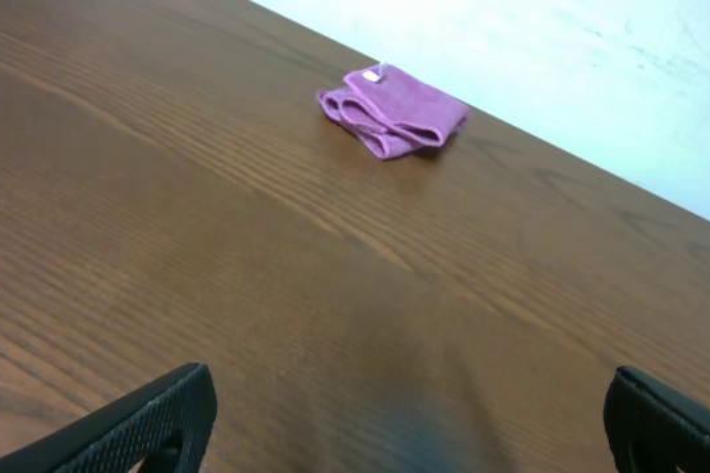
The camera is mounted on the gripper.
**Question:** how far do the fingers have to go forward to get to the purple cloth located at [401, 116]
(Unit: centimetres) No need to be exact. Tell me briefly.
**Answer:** It's 37 centimetres.

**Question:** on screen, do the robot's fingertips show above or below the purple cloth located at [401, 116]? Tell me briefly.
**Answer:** In the photo, the robot's fingertips are below the purple cloth located at [401, 116].

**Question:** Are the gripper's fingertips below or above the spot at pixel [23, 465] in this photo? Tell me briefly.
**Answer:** The gripper's fingertips appear above the spot at pixel [23, 465] in the photo.

